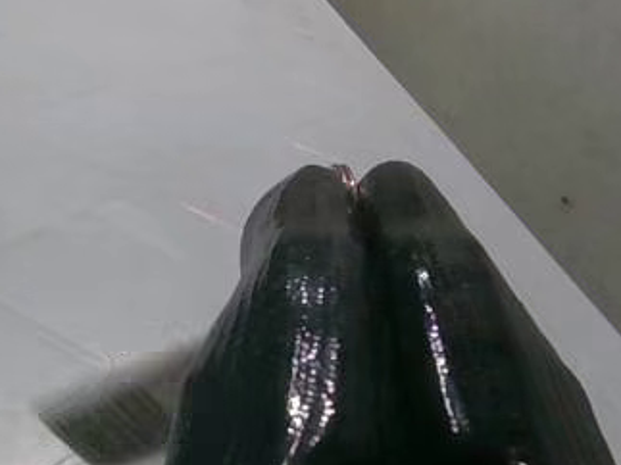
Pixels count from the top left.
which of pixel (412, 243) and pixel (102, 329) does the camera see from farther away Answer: pixel (102, 329)
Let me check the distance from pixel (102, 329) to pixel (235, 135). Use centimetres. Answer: 20.2
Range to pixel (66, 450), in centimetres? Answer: 25.5
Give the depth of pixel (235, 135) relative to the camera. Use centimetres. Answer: 48.1
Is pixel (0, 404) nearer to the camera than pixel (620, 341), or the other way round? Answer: pixel (0, 404)
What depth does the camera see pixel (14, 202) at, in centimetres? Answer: 37.6
